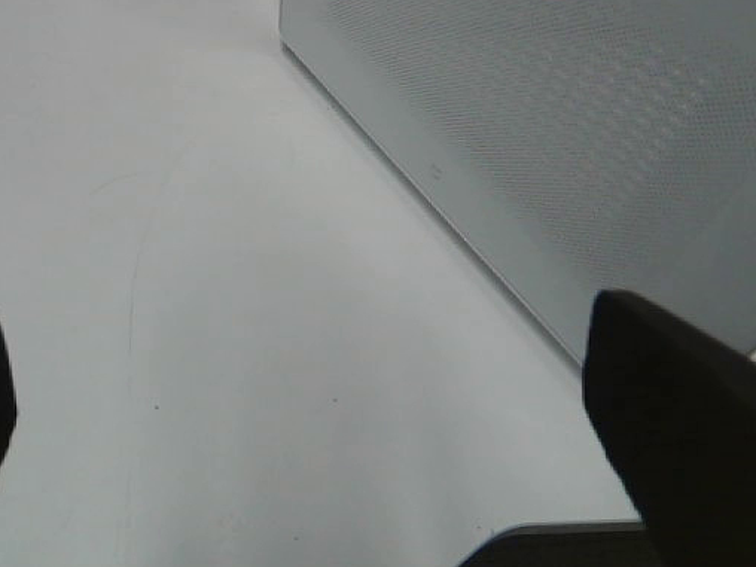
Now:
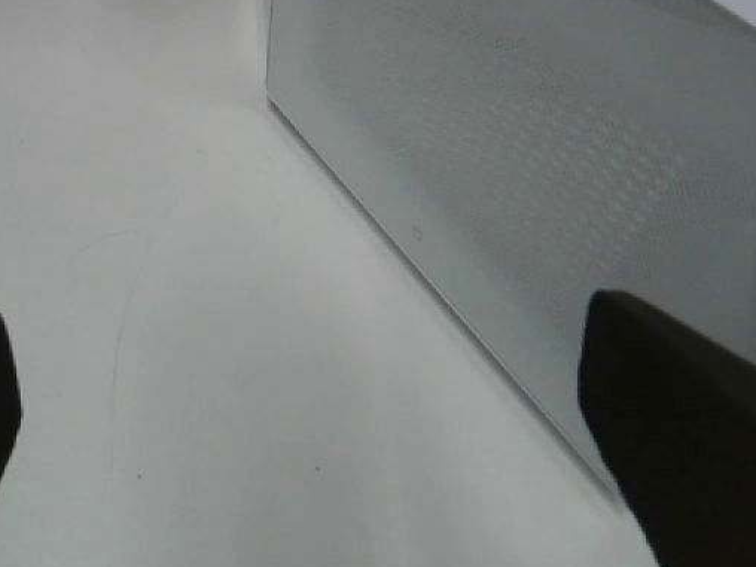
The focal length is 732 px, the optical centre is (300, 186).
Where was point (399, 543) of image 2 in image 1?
[414, 475]
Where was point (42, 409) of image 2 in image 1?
[61, 347]
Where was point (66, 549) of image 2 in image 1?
[87, 480]
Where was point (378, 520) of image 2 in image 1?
[394, 452]
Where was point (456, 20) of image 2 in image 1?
out of view
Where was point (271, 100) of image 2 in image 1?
[284, 43]
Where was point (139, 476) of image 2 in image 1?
[157, 411]
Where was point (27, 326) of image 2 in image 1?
[44, 268]
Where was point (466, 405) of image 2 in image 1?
[481, 343]
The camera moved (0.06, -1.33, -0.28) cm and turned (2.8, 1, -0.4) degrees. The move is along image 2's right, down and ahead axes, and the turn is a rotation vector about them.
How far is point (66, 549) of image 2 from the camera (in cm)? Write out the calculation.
Match in image 1: (87, 480)
Lens distortion: small
Corrected for the turn = (87, 480) rotated by (-2.8, -1, 0.4) degrees = (66, 523)
Disparity in y = 523 − 549 = -26 px
Pixels from centre = 523 − 186 = 337 px
Depth = (focal length × move down − pixels from centre × move ahead) / disparity = (732 × (-1.33) − 337 × (-0.28)) / (-26) = (-973.56 − (-94.36)) / (-26) = -879.2 / (-26) = 33.8 cm
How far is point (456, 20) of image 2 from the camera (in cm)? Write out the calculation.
Match in image 1: out of view, so can't triangulate
Depth by eye ≈ 34.6 cm
